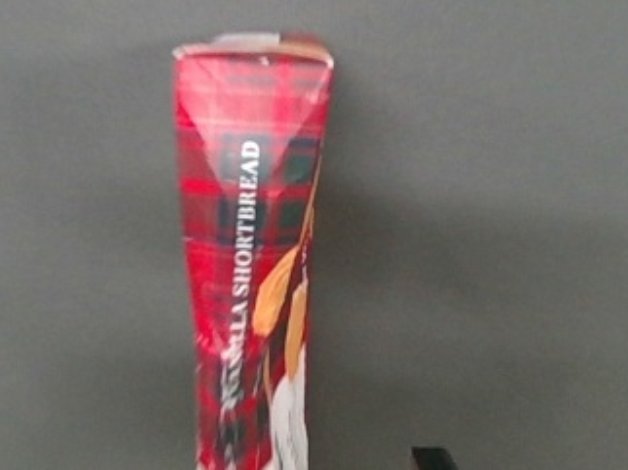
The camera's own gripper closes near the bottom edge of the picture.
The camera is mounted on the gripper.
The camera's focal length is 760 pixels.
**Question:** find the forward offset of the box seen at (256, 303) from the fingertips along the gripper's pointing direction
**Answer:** I'd say 0.044 metres.

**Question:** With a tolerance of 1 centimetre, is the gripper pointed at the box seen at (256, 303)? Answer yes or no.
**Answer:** no

